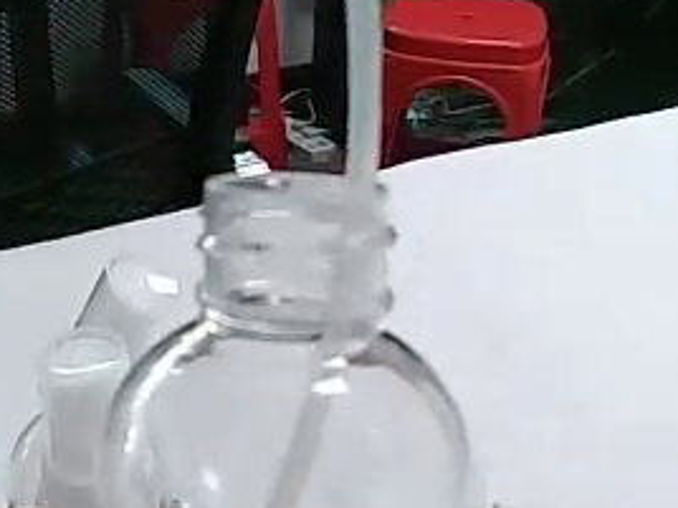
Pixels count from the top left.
The range from the camera to the spot at pixel (x=562, y=175) is 0.624 metres.
Between the spot at pixel (x=512, y=102) and the spot at pixel (x=479, y=319), the lens is nearest to the spot at pixel (x=479, y=319).
Of the spot at pixel (x=507, y=66) and the spot at pixel (x=484, y=302), the one in front from the camera's view is the spot at pixel (x=484, y=302).
The spot at pixel (x=459, y=286) has a depth from the camera of 0.528 metres.
The photo places the spot at pixel (x=426, y=44) at a depth of 1.879 metres.
Going straight from the spot at pixel (x=512, y=102) to the spot at pixel (x=484, y=302) covers 1.435 metres.
The distance of the spot at pixel (x=507, y=66) from the spot at pixel (x=426, y=44) is about 0.134 metres.
